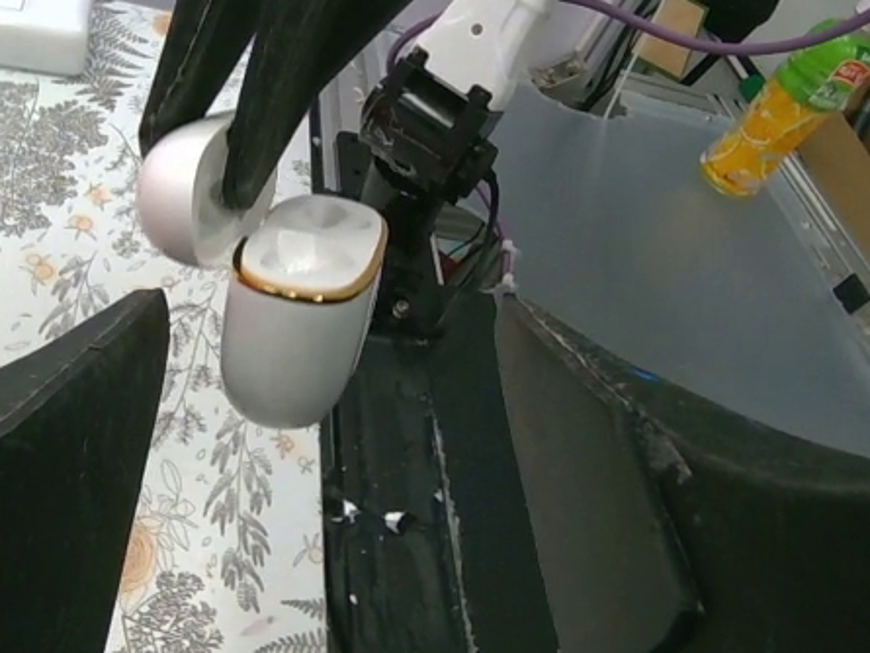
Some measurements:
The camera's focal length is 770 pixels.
<question>How far should the hand move laterally to line up with the case at (300, 327) (m)? Tell me briefly.</question>
<answer>Approximately 0.004 m to the left.</answer>
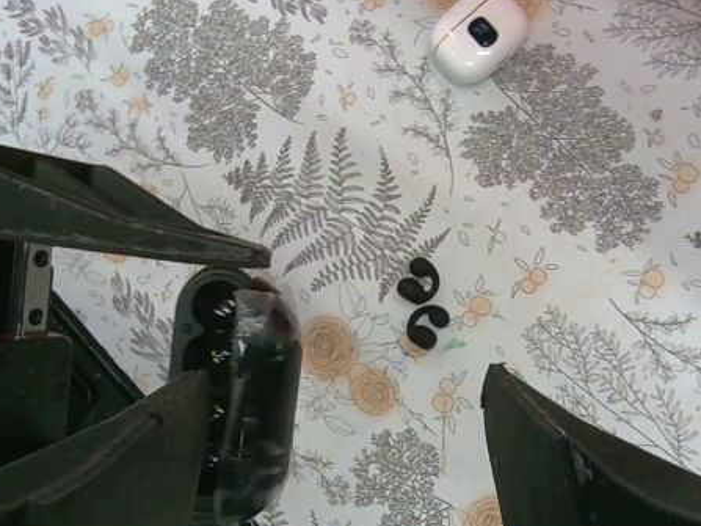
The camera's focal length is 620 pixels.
<question>How far should the hand move laterally to line up with the closed white case at (479, 36) (m)? Tell me briefly.</question>
<answer>Approximately 0.072 m to the right.</answer>
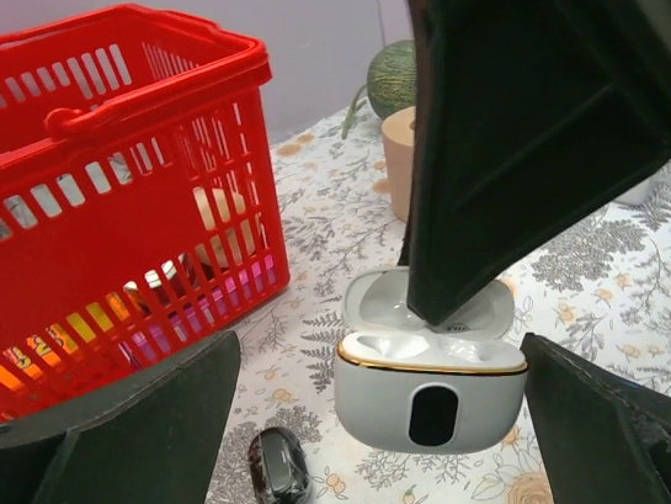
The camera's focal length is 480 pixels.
<question>How far should the hand move laterally to line up with the black oval case at (278, 470) (m)? Tell me briefly.</question>
<answer>Approximately 0.074 m to the left.</answer>
